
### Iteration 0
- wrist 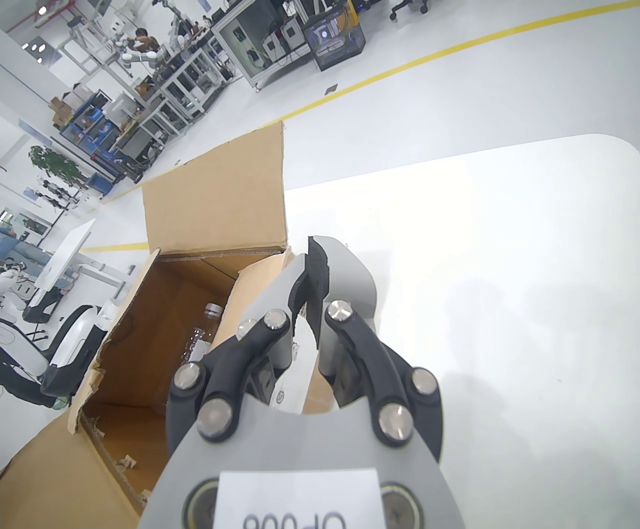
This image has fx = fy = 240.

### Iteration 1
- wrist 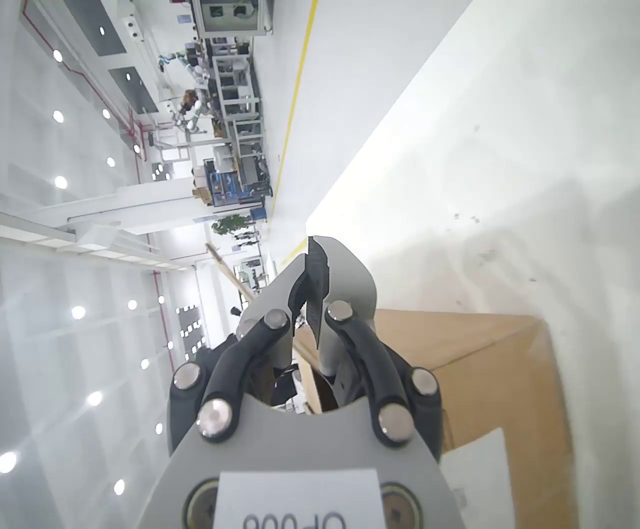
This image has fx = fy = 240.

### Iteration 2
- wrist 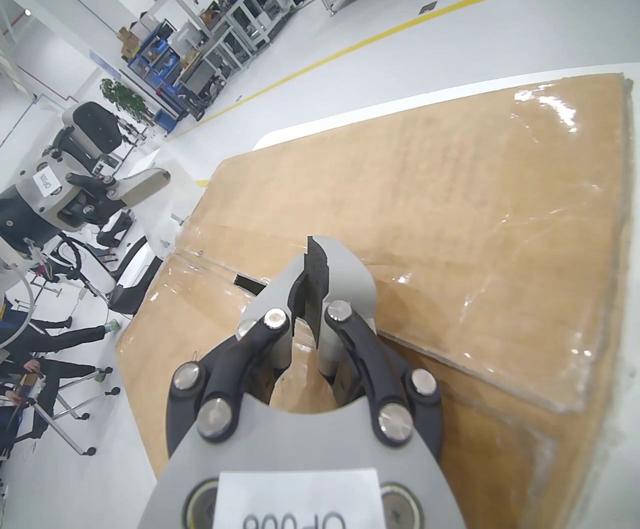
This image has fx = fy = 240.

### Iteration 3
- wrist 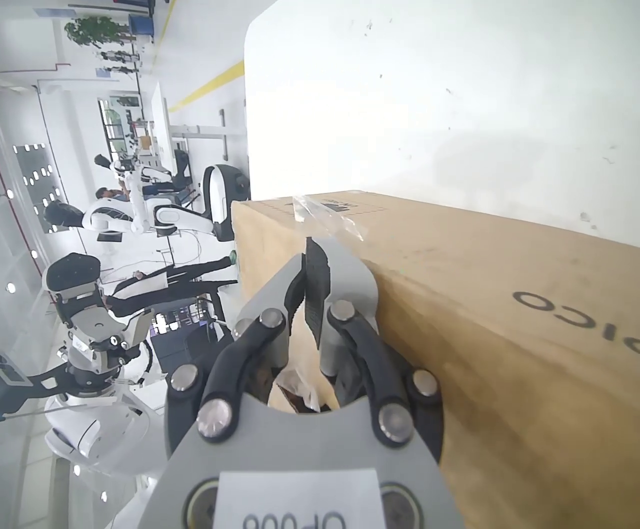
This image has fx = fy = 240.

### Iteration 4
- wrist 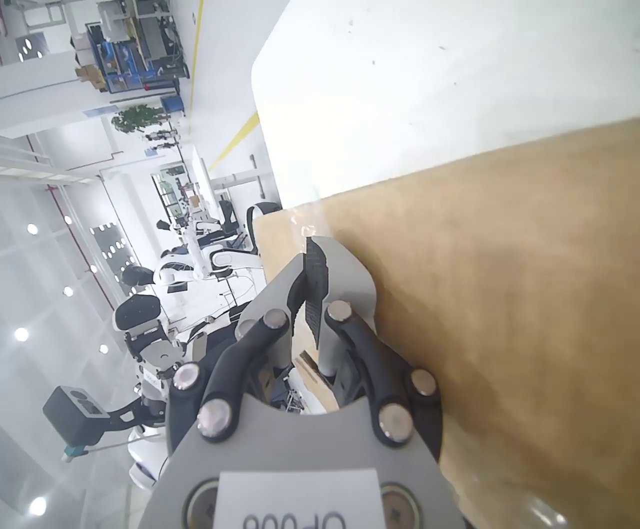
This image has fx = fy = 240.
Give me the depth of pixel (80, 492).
It's about 3.65 m away.
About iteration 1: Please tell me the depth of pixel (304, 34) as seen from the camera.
Pixel (304, 34) sits about 1.90 m away.
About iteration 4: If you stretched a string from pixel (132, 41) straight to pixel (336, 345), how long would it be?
6.35 m or so.
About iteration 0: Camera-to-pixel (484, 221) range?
The depth is 0.29 m.
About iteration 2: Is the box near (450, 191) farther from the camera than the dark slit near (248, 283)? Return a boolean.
False
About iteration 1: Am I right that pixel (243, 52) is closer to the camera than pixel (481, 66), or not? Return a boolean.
False
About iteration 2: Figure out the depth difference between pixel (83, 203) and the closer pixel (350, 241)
That's about 0.07 m.
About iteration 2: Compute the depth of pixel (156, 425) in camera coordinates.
It's roughly 0.15 m from the lens.
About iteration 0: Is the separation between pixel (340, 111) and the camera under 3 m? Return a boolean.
True
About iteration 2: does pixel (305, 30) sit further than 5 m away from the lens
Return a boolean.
False
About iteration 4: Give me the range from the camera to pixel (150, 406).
It's roughly 0.29 m from the lens.
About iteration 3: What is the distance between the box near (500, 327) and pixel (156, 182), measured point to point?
Somewhere around 4.25 m.
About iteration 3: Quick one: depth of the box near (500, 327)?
Close to 0.07 m.
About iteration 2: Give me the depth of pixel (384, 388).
Roughly 0.06 m.
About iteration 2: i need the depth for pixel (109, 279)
Estimated at 1.64 m.
